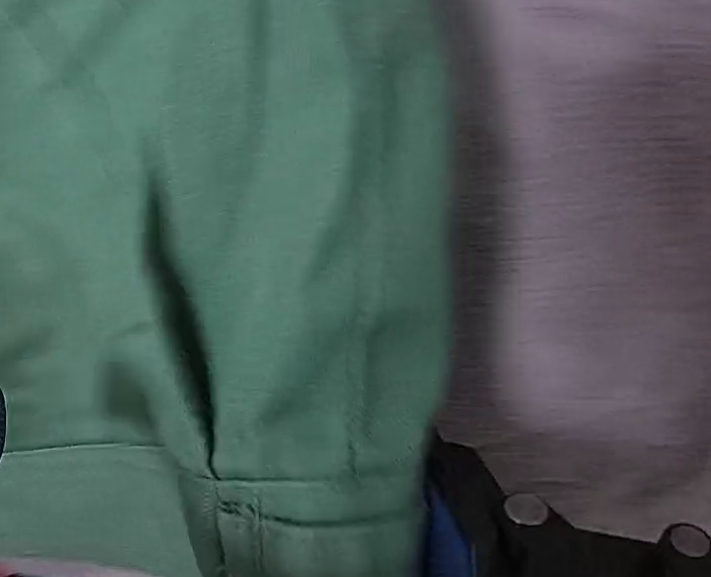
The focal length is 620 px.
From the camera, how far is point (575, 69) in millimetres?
89

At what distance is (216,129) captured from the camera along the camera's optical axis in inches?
4.02

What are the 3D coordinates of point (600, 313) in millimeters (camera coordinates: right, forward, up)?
(43, 102, -5)

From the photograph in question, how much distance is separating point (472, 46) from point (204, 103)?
0.152 feet

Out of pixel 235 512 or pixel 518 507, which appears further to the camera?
pixel 235 512

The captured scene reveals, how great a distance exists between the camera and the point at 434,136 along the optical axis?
93 mm

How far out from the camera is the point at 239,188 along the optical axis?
0.339 ft

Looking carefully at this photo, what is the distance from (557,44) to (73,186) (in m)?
0.102

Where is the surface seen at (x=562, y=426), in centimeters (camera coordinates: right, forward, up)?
(4.0, 11.2, -2.6)

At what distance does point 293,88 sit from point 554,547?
0.078 meters

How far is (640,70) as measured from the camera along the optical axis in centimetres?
8.5

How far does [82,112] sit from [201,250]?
0.137 ft

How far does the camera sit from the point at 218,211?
0.107 meters

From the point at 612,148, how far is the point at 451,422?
59mm

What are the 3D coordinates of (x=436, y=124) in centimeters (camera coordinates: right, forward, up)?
(1.3, 9.3, 2.4)

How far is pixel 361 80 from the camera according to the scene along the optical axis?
0.090 m

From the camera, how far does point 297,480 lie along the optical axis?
0.105m

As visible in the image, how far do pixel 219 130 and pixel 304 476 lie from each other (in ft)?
0.201

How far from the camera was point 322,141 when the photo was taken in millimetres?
94
